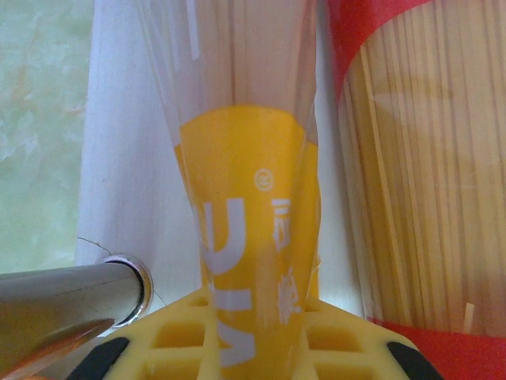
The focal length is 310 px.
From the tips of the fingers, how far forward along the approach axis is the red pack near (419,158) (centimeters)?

Roughly 2.6 cm.

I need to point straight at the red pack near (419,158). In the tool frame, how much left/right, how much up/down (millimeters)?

Go 53 mm right and 32 mm up.

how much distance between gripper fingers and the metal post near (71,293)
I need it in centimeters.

Estimated at 5.5 cm.

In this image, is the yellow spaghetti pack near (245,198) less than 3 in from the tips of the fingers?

Yes.

